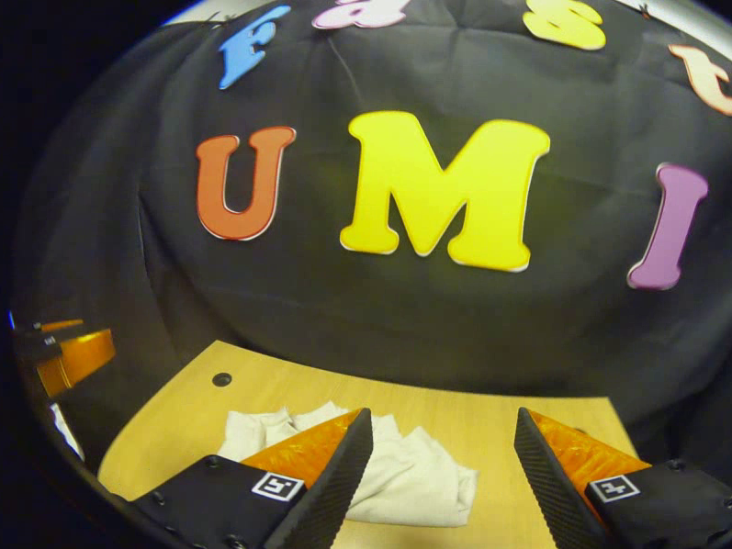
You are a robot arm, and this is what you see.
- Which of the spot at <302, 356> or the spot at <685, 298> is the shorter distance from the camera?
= spot at <685, 298>
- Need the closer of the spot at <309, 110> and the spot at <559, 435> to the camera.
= spot at <559, 435>
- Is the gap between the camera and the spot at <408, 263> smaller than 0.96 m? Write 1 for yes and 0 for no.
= 1
